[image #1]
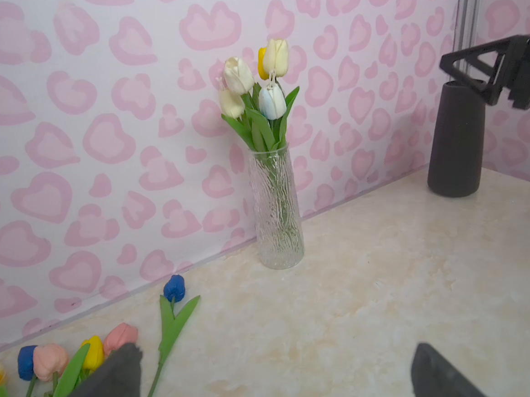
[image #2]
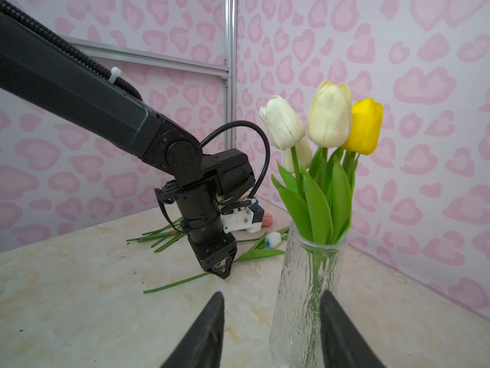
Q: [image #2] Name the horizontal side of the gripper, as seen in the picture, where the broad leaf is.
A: right
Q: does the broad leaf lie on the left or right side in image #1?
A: left
